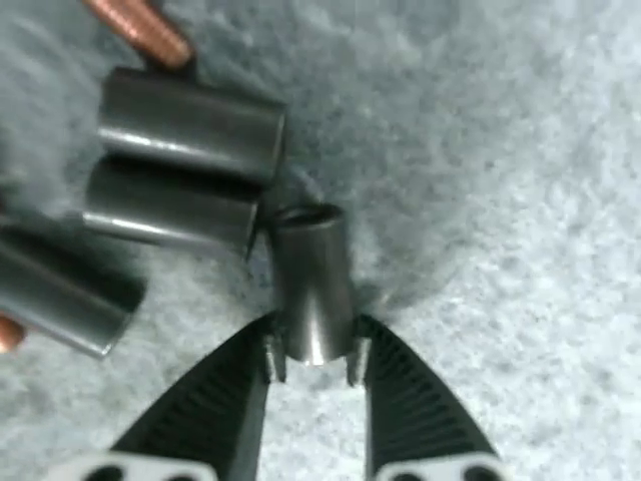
The depth of the copper bolt located at (135, 24) is 8.5 cm.
The range from the camera to the dark metal sleeve located at (311, 287) is 10.4 cm.
Going straight from the dark metal sleeve located at (311, 287) to the copper bolt located at (135, 24) covers 6.3 cm.
The camera sees the point at (545, 330) at a depth of 11.7 cm.
The distance of the point at (172, 321) from the point at (89, 142) is about 4.7 cm.
Relative to the camera, the point at (172, 321) sits at a depth of 11.7 cm.
